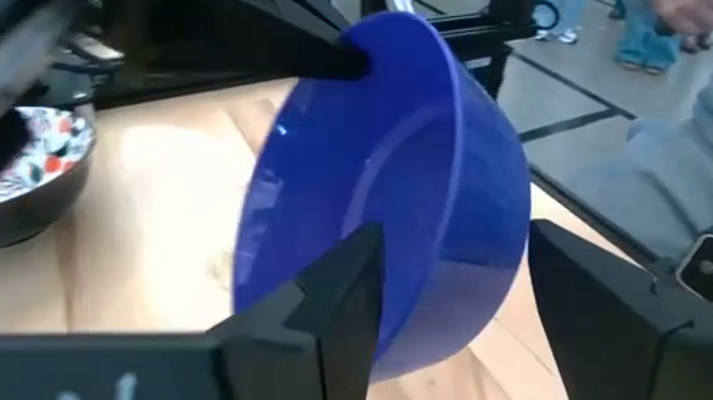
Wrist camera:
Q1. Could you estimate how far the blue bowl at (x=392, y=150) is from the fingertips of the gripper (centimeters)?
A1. My estimate: 8.4 centimeters.

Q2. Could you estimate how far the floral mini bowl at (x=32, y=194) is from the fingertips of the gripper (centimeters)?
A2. My estimate: 27.0 centimeters.

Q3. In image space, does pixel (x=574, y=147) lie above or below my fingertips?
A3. Pixel (x=574, y=147) appears above the fingertips in the photo.

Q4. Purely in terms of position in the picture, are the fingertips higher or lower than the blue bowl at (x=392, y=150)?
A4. The fingertips are lower in the picture.

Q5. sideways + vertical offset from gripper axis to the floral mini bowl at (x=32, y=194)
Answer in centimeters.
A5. Go 22.6 centimeters left and 4.9 centimeters down.

